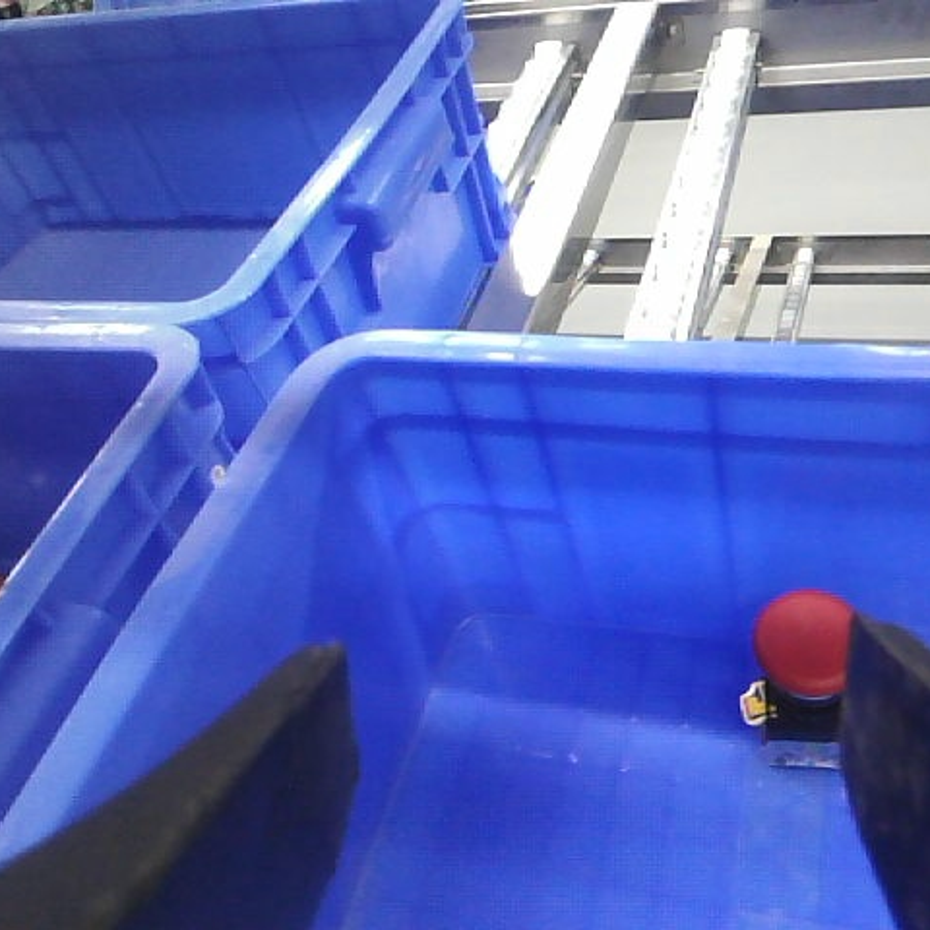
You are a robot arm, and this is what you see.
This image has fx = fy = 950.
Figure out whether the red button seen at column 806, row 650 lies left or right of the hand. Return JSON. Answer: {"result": "right"}
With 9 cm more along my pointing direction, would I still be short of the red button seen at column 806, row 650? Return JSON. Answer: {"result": true}
